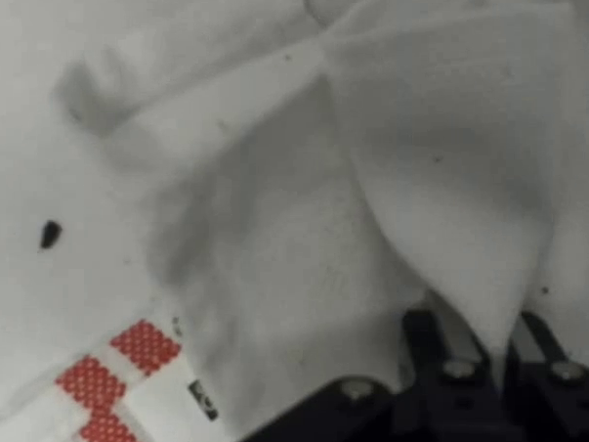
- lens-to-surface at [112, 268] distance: 176 millimetres.
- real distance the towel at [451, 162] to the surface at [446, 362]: 53 millimetres.
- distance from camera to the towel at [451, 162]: 166 millimetres.
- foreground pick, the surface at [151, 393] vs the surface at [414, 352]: The surface at [414, 352].
